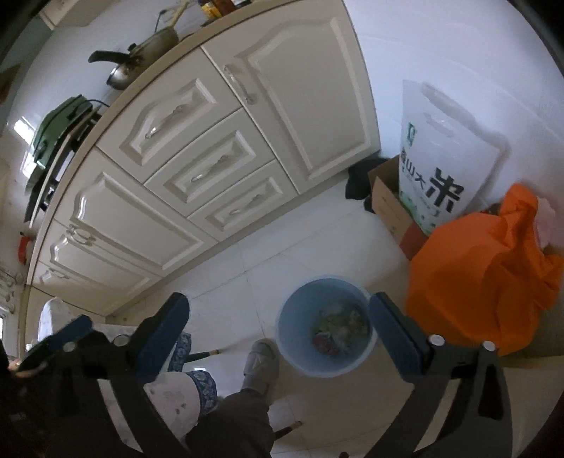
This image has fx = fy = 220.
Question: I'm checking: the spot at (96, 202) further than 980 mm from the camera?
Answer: No.

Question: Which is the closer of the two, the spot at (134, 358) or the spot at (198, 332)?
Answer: The spot at (134, 358).

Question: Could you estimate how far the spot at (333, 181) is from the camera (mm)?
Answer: Approximately 890 mm.

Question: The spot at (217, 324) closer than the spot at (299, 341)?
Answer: No.

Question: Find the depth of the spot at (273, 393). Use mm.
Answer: Approximately 614 mm.

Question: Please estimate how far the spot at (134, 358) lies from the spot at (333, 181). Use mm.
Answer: Approximately 918 mm.

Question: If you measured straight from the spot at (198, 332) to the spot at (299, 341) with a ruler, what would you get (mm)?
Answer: Approximately 551 mm.

